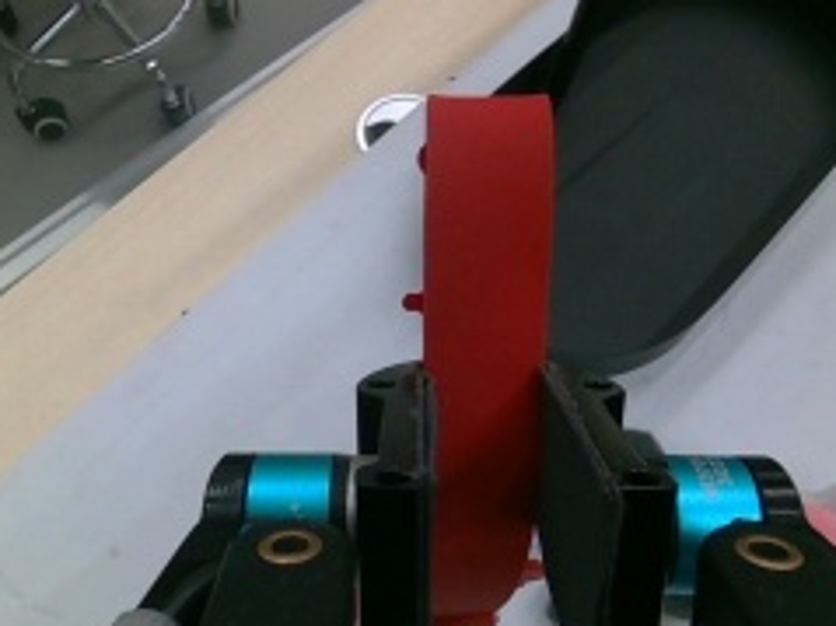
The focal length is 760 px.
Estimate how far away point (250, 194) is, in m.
0.425
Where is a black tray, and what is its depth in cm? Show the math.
Location: (711, 71)
Opposite edges: (549, 49), (771, 237)
Apparent size = √((771 - 549)² + (237 - 49)²) = 291 px
True size ≈ 15.4 cm
Distance from the camera = focal length × true size / apparent size = 760 × 15.4 / 291 = 40.2 cm
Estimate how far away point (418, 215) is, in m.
0.400
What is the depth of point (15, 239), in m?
1.115
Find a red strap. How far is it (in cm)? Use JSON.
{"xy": [487, 152], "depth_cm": 9.3}
